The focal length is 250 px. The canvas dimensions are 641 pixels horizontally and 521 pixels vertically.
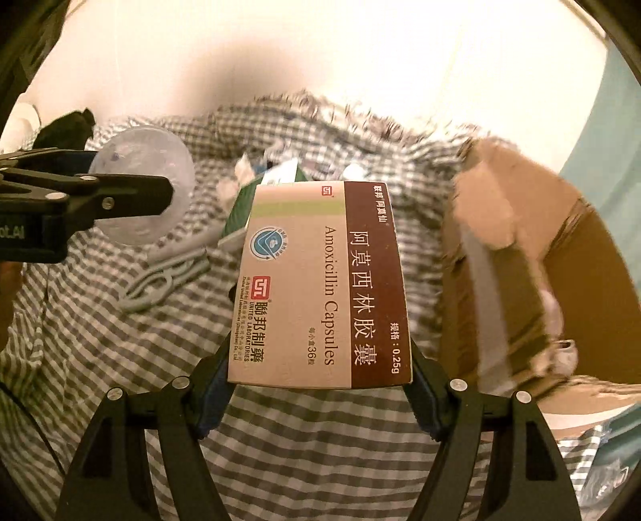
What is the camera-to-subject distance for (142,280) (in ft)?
0.696

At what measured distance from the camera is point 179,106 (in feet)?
1.226

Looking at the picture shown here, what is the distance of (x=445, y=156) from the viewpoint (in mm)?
305

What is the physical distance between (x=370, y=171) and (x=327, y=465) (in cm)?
35.0

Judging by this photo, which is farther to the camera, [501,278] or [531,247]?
[501,278]

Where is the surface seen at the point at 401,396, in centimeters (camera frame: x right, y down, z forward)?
(6.2, 9.7, 16.3)

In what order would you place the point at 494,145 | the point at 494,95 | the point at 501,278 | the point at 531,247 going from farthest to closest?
1. the point at 494,95
2. the point at 494,145
3. the point at 501,278
4. the point at 531,247

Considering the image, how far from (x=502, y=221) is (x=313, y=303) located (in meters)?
0.112

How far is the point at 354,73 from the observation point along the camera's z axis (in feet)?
0.976

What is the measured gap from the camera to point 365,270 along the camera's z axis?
0.091 meters

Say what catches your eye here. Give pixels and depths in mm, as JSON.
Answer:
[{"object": "checked bedcover", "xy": [281, 441], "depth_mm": 143}, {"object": "Amoxicillin carton", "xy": [321, 281], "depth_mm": 89}, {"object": "grey clip", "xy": [168, 277], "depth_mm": 214}]

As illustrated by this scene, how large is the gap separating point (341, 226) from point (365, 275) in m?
0.023

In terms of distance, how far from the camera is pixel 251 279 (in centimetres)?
9.1

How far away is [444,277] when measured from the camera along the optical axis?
232 millimetres

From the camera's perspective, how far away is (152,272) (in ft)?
0.715

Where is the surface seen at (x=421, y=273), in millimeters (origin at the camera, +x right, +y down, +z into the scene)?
(113, 6, 258)

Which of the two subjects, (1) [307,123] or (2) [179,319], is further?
(1) [307,123]
